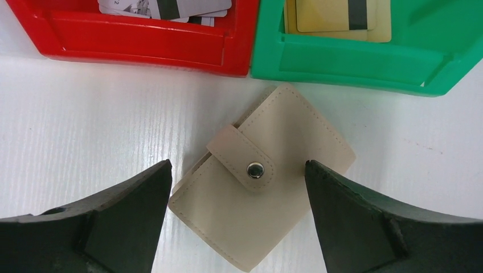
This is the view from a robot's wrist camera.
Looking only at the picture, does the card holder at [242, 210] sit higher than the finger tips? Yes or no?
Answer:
No.
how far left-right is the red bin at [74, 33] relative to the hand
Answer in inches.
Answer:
3.4 in to the left to line up with the red bin at [74, 33].
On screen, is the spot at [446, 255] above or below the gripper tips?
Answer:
The spot at [446, 255] appears below the gripper tips in the shot.
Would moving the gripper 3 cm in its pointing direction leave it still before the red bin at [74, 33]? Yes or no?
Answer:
yes
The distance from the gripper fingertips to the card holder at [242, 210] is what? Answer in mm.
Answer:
That's about 30 mm.
